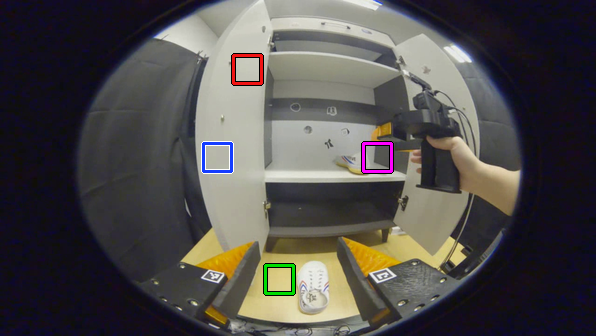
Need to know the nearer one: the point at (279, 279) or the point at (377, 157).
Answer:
point at (279, 279)
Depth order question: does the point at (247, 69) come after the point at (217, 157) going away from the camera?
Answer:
Yep.
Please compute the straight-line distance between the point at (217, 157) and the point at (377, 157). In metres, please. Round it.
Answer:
0.70
